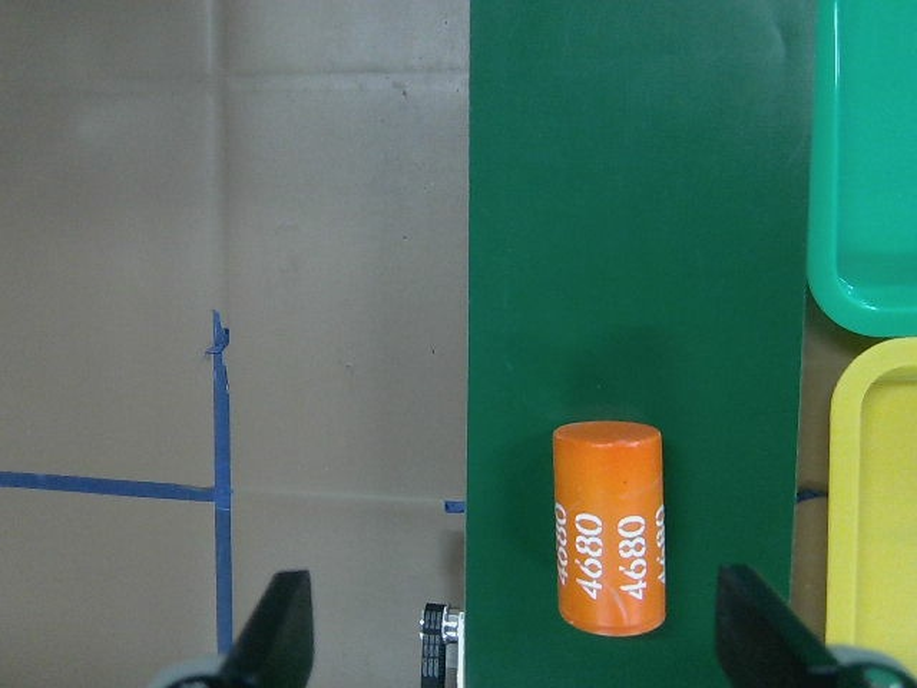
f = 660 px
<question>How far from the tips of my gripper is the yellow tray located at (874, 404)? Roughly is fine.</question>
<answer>around 28 centimeters</answer>
